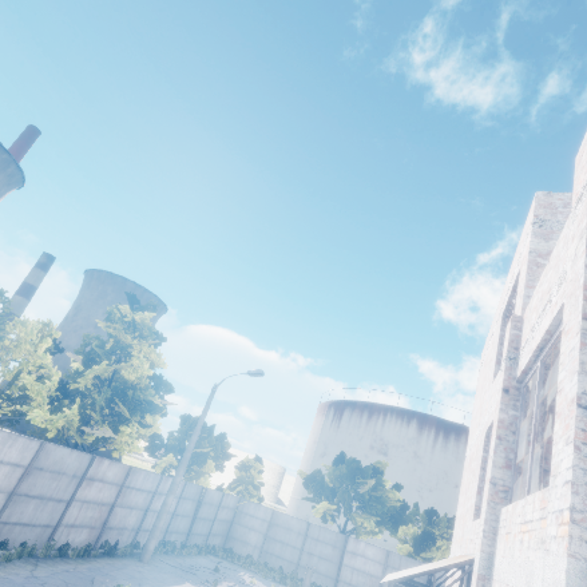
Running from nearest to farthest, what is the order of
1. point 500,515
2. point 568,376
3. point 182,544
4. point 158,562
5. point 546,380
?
point 568,376, point 500,515, point 546,380, point 158,562, point 182,544

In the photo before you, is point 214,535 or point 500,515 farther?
point 214,535

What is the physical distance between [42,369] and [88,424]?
4.77m

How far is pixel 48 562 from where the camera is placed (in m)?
15.1

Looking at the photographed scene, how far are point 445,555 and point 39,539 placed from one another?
3131 centimetres

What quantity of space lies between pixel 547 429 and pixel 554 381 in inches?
35.1

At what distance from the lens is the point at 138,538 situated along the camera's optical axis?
21.5 meters

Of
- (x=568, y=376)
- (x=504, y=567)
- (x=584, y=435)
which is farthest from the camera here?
(x=504, y=567)

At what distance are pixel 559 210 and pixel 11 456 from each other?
696 inches

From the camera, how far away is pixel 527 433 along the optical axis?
710cm

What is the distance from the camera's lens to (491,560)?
20.7 feet

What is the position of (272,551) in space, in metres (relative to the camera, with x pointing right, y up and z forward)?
(-1.53, -18.78, 29.96)

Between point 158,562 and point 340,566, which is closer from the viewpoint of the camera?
point 158,562

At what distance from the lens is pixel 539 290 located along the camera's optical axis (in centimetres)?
693

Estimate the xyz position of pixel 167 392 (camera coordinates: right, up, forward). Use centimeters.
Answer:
(-670, -537, 2278)

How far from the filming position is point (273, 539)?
1193 inches

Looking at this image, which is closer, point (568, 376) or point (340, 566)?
point (568, 376)

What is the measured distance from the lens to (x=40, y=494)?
15.6 meters

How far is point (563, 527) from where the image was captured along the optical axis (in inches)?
113

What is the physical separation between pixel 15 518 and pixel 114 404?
6.05m

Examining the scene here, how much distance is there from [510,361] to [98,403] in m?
17.7

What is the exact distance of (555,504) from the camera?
3163 millimetres

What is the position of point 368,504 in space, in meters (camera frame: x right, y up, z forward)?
(5.71, -16.15, 31.45)
